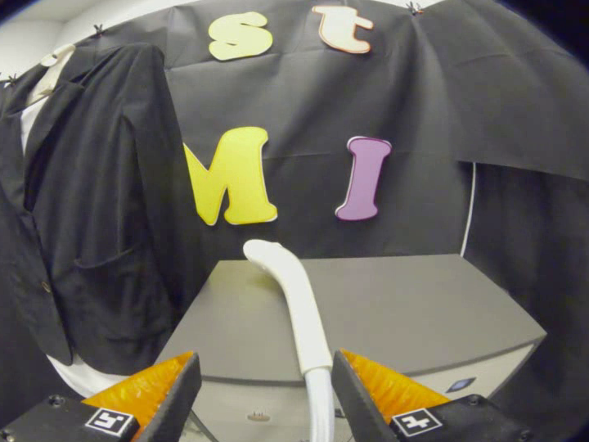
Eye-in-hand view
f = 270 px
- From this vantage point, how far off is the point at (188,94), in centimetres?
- Around 65.0 cm
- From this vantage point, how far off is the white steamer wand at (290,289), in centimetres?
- Around 32.3 cm
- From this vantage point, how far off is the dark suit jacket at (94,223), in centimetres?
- Around 27.8 cm
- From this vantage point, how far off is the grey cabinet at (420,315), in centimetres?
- Around 32.5 cm
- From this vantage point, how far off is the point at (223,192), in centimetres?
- Around 71.2 cm
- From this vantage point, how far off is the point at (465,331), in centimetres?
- Around 27.7 cm
